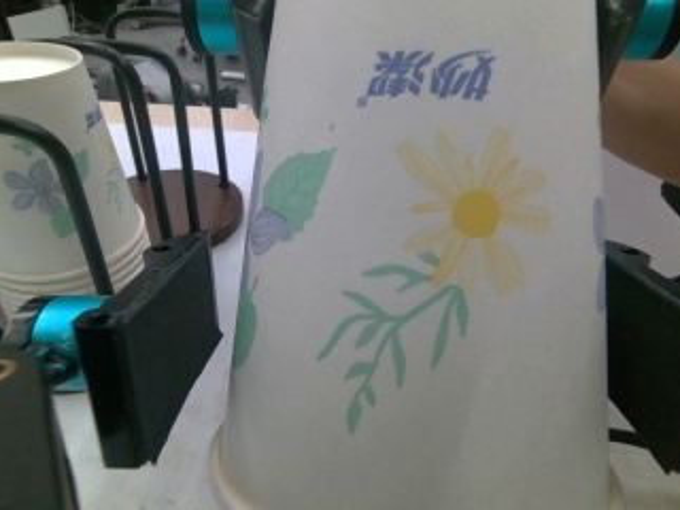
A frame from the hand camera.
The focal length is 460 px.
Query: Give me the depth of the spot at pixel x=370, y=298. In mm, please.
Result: 73 millimeters.
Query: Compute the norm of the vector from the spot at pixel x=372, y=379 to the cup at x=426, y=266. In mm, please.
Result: 20 millimeters.
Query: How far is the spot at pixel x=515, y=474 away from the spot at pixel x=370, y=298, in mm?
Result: 33 millimeters.
